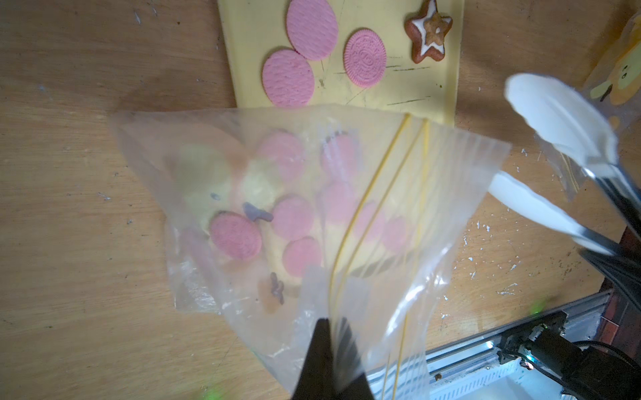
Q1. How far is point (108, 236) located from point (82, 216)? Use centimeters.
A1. They're about 2.1 cm apart.

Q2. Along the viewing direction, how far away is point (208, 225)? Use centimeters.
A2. Somewhere near 18.8 cm.

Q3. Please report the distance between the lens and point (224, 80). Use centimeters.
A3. 17.6 cm from the camera.

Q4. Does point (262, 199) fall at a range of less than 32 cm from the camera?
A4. yep

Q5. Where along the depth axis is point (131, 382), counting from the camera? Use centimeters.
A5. Estimated at 21.2 cm.

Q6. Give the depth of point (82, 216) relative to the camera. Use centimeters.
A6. 16.7 cm, roughly.

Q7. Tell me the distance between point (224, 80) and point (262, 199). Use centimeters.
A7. Estimated: 9.4 cm.

